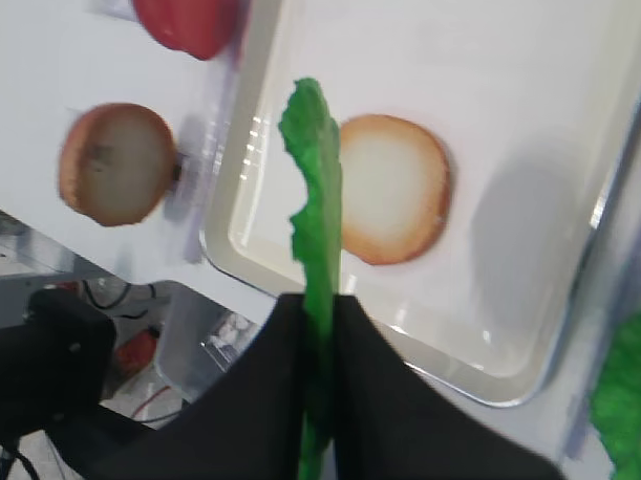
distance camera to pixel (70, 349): 0.480 m
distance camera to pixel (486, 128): 0.320 m
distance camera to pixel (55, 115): 0.501 m
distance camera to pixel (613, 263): 0.294 m
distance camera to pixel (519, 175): 0.312 m
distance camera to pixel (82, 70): 0.480 m
